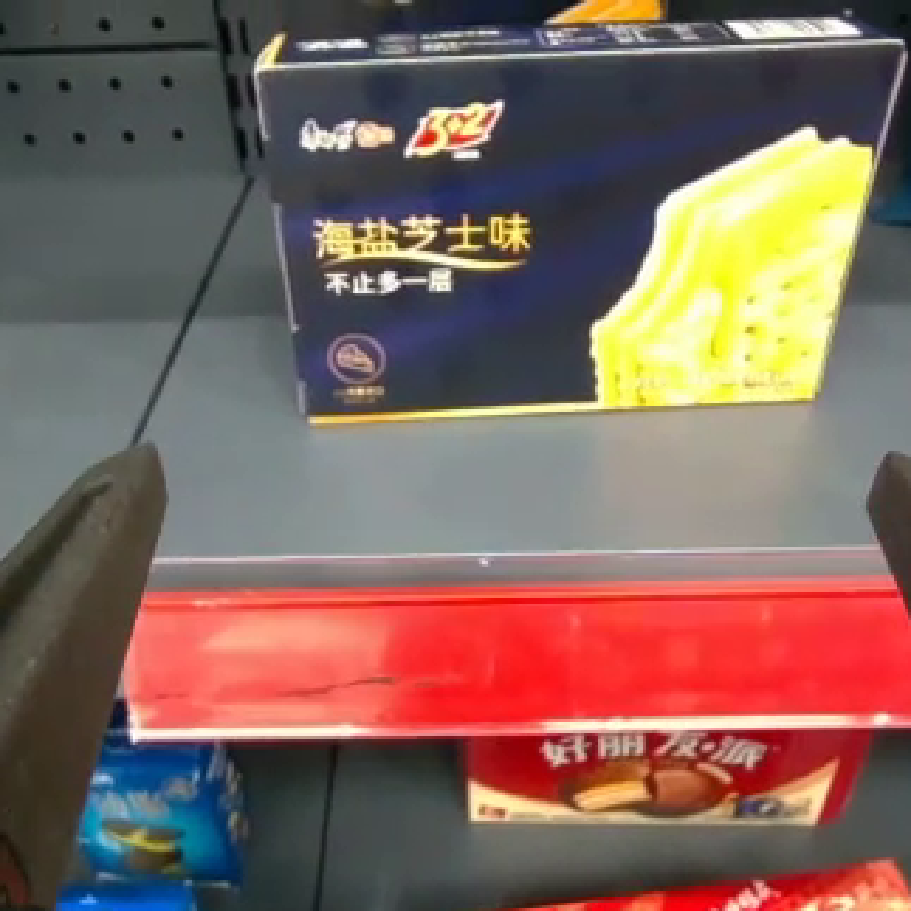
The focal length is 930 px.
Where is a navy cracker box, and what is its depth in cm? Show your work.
Pixel: (576, 227)
Opposite edges: (278, 226), (870, 198)
Apparent size = √((870 − 278)² + (226 − 198)²) = 593 px
Physical size ≈ 17.1 cm
Distance = focal length × physical size / apparent size = 930 × 17.1 / 593 = 26.8 cm
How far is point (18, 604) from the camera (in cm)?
9.1
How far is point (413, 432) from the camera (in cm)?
29.1
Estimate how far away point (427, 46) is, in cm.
25.3
